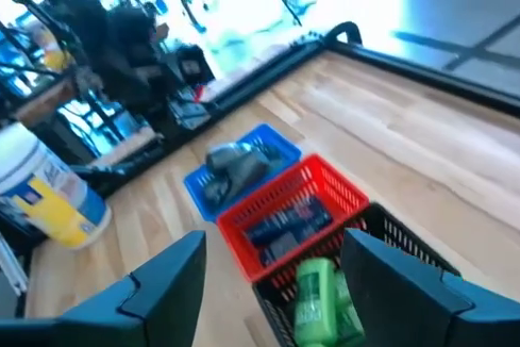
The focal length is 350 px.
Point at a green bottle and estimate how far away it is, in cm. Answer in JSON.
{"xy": [315, 310], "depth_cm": 30.2}
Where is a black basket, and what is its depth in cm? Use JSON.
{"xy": [274, 287], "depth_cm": 35.8}
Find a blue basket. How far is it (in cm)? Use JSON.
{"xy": [263, 134], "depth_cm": 52.3}
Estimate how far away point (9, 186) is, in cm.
50.2
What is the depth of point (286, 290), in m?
0.36
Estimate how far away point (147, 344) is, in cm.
5.9
